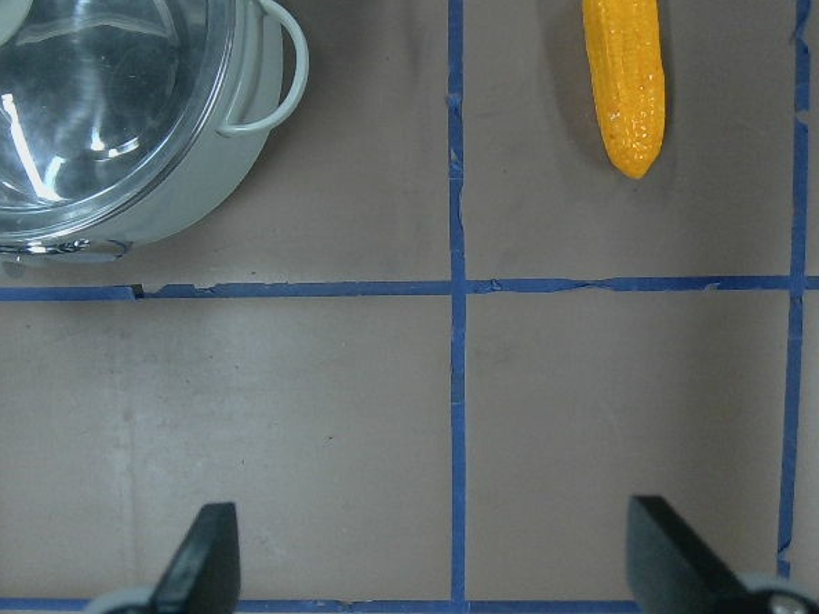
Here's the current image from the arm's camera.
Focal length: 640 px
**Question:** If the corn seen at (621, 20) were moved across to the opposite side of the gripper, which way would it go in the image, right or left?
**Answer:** left

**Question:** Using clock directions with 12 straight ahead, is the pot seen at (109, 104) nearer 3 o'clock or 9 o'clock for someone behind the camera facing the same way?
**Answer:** 9 o'clock

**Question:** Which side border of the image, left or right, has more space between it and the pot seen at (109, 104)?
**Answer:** right

